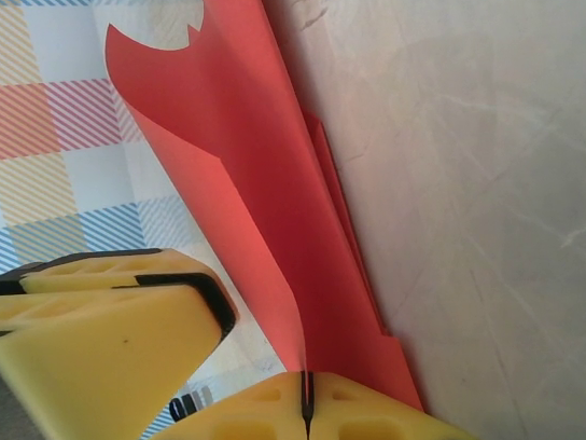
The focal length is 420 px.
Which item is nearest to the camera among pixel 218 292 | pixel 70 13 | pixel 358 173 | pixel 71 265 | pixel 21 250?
pixel 358 173

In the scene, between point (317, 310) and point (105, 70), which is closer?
point (317, 310)

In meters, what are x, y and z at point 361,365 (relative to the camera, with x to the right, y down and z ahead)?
(0.013, 0.029, 0.082)

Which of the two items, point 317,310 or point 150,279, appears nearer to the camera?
point 317,310

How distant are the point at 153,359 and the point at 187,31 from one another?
4.66 inches

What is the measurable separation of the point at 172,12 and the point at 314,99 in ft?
0.38

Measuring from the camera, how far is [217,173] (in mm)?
100

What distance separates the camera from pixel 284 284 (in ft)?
0.30

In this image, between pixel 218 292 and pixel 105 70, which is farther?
pixel 105 70

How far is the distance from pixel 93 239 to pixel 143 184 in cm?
25.1

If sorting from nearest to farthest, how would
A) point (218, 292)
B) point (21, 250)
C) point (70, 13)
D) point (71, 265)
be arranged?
point (218, 292)
point (71, 265)
point (70, 13)
point (21, 250)

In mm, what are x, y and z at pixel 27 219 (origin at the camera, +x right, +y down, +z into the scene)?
(-357, 0, 572)

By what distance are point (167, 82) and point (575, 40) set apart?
0.10 m

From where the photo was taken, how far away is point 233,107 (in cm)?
9.7

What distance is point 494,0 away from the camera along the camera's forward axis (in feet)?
0.15

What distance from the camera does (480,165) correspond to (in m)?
0.05

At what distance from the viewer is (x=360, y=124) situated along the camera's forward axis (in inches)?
2.81

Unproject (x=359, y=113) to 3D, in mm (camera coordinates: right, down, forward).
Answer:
(11, -18, 71)

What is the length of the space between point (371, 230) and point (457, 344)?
0.02 m

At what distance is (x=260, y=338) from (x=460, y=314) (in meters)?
0.11

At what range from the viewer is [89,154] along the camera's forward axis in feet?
1.90

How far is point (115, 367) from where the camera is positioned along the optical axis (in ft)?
0.27

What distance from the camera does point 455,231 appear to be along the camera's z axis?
0.187 feet
